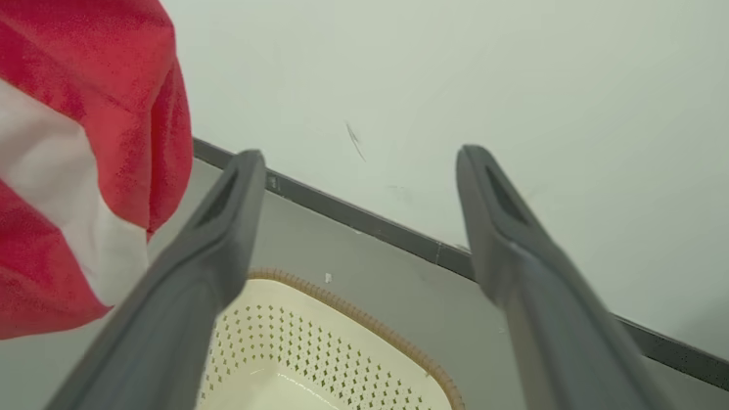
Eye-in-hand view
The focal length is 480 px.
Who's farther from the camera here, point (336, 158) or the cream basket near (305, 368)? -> point (336, 158)
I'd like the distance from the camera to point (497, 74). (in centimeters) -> roughly 53.5 cm
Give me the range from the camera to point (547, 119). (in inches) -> roughly 21.1 in
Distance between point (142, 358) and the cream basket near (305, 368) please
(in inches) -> roughly 21.5 in
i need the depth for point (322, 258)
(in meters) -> roughly 0.759 m
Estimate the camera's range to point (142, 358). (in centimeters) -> roughly 6.6 cm
